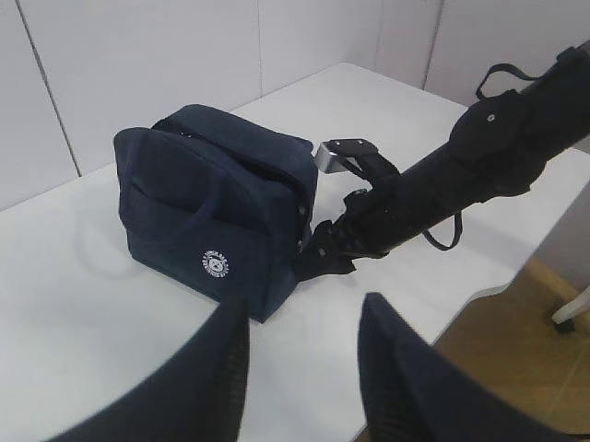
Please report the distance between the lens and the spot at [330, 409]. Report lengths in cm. Roughly 45.7 centimetres.
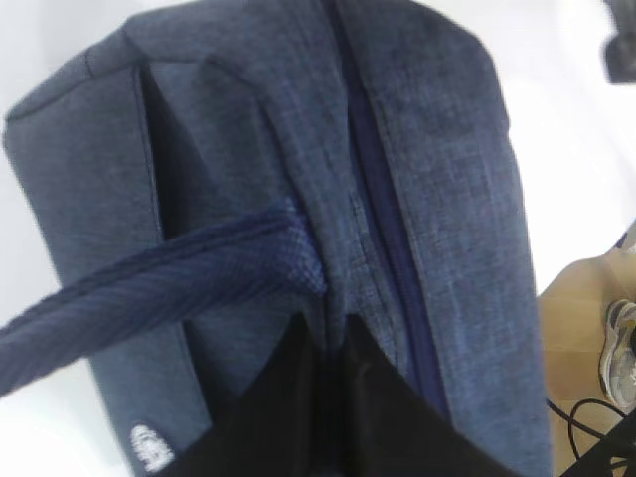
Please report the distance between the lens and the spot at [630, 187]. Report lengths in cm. Roughly 47.9 centimetres.
